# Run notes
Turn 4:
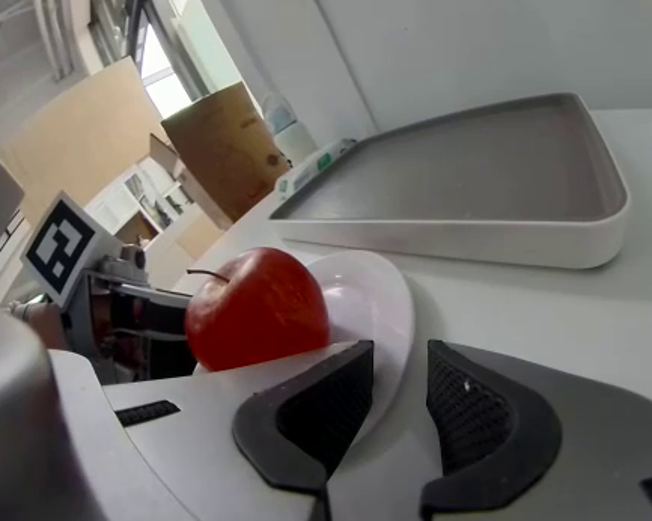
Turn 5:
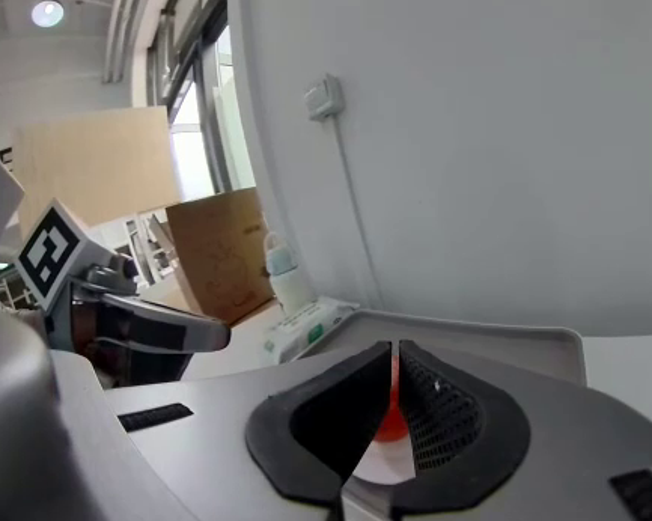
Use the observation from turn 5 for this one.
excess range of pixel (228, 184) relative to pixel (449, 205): 120.0 centimetres
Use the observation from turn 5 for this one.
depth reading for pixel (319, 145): 54.1 centimetres
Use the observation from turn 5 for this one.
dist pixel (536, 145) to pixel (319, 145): 48.2 centimetres
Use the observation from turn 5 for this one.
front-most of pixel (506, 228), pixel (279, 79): pixel (506, 228)
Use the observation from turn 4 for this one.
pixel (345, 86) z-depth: 48.2 centimetres
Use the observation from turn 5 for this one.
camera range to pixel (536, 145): 22.7 centimetres
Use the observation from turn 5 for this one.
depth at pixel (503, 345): 23.3 centimetres
